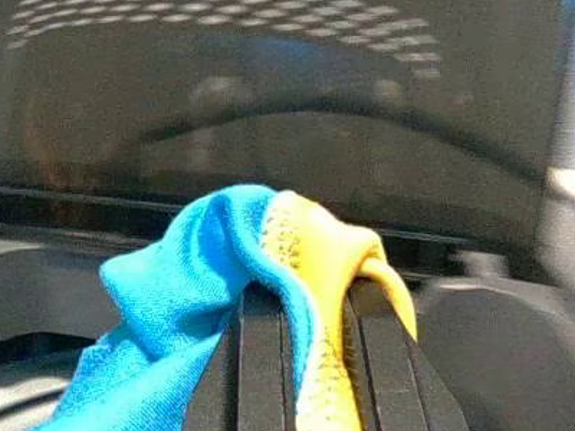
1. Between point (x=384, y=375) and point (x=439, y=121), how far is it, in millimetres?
My estimate is 290 mm.
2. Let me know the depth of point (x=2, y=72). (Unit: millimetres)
Somewhere near 351 mm.
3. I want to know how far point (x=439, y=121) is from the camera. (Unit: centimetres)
Close to 35 cm.
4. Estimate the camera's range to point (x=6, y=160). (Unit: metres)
0.37 m or so.
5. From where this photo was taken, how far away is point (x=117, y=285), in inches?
It's about 5 in away.
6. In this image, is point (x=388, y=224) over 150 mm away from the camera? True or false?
true
